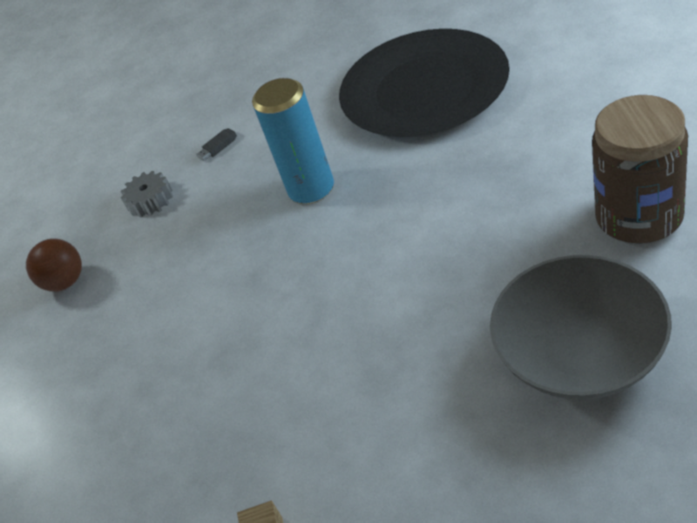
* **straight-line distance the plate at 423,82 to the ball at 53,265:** 47cm
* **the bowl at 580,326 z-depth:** 77cm
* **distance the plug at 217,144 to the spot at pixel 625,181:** 49cm
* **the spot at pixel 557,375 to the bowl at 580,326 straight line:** 5cm
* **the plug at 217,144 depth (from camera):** 106cm
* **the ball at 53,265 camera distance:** 93cm
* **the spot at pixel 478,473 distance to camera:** 71cm
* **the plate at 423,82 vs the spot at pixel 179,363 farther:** the plate at 423,82
